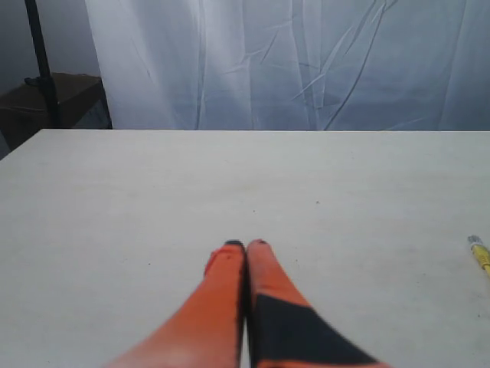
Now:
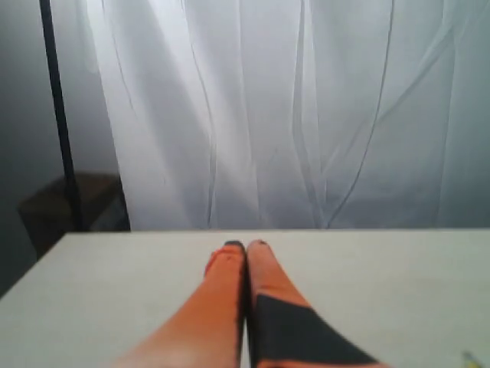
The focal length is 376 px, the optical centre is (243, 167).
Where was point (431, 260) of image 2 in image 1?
[434, 153]
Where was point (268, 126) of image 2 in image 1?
[264, 13]
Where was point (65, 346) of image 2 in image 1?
[39, 223]
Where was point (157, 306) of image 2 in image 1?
[141, 190]
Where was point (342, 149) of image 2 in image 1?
[345, 44]
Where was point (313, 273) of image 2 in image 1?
[308, 164]
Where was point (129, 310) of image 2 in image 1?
[111, 193]
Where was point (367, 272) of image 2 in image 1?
[365, 163]
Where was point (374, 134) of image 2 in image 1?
[382, 25]
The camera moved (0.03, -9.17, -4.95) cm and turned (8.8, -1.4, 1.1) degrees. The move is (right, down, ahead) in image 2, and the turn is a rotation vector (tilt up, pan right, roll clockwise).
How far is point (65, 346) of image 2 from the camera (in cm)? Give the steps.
Same point in image 1: (39, 223)
Lens distortion: small
With the camera's turn undone = (39, 223) rotated by (-8.8, 1.4, -1.1) degrees = (45, 287)
Shift in y = 287 - 346 = -59 px
Pixels from centre = 287 - 167 = 120 px
Depth = (focal length × move down - pixels from centre × move ahead) / shift = (376 × (-9.17) - 120 × (-4.95)) / (-59) = (-3447.92 - (-594)) / (-59) = -2853.92 / (-59) = 48.4 cm
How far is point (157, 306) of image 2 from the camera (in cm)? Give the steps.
Same point in image 1: (141, 190)
Lens distortion: small
With the camera's turn undone = (141, 190) rotated by (-8.8, 1.4, -1.1) degrees = (150, 251)
Shift in y = 251 - 306 = -55 px
Pixels from centre = 251 - 167 = 84 px
Depth = (focal length × move down - pixels from centre × move ahead) / shift = (376 × (-9.17) - 84 × (-4.95)) / (-55) = (-3447.92 - (-415.8)) / (-55) = -3032.12 / (-55) = 55.1 cm
